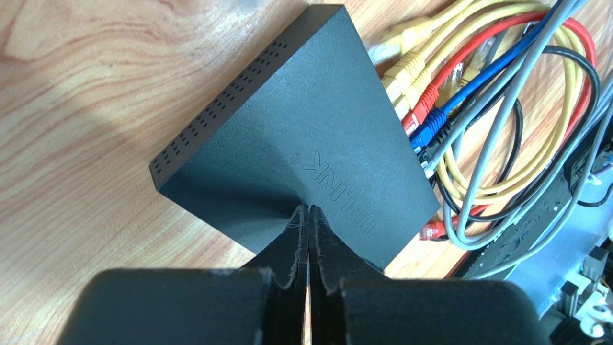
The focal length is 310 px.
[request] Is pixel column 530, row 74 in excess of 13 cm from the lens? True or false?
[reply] true
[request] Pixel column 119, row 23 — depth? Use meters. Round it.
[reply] about 0.11 m
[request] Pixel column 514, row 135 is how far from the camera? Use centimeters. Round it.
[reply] about 29 cm
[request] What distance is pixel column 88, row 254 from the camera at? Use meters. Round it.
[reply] about 0.13 m
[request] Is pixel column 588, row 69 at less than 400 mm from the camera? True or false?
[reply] true
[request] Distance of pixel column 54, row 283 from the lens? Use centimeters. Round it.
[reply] about 13 cm
